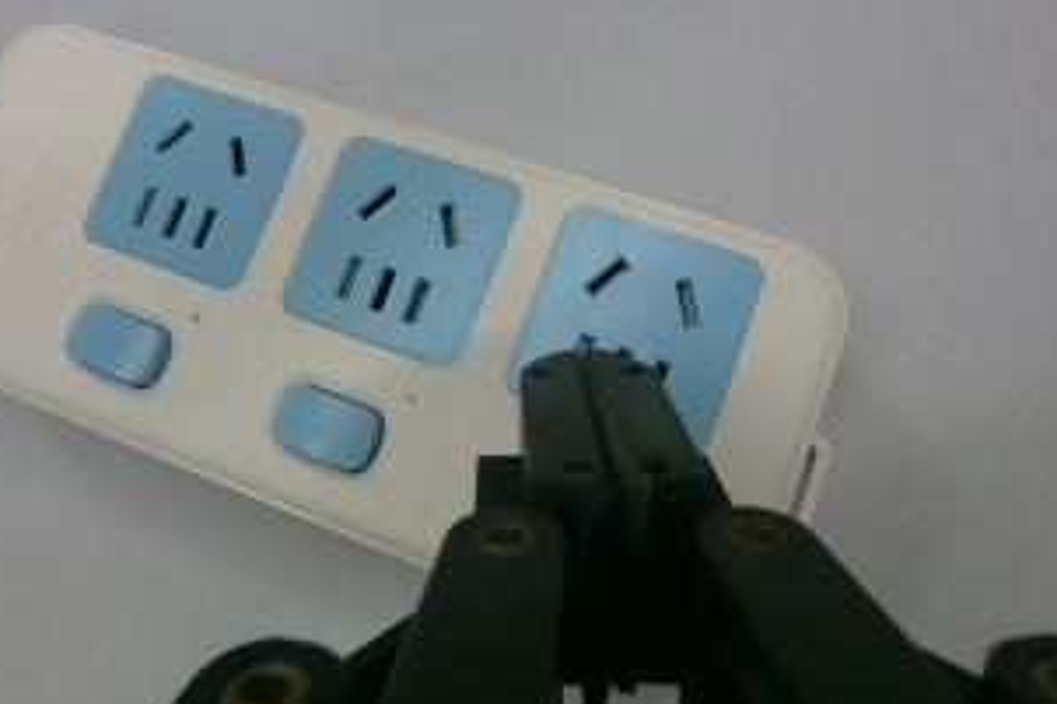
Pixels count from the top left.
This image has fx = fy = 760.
the switch near [327, 425] ↔ the power strip near [246, 271] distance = 0.032 m.
true length of the switch near [327, 425] = 0.019 m.
true width of the switch near [327, 425] = 0.011 m.
